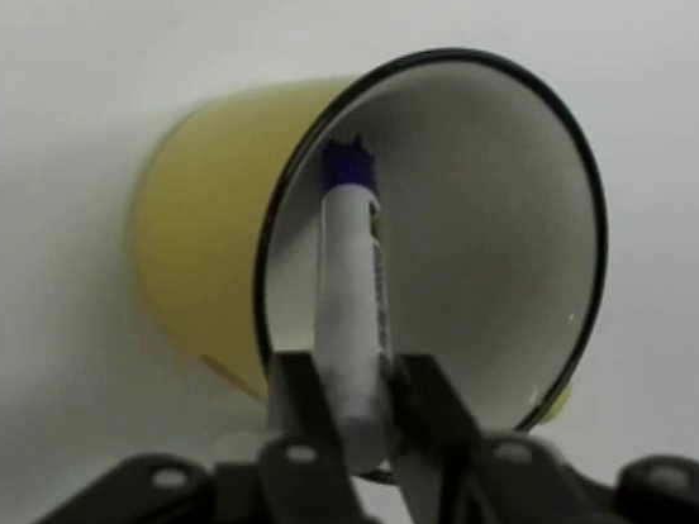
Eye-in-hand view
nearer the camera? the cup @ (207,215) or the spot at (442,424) The spot at (442,424), it seems.
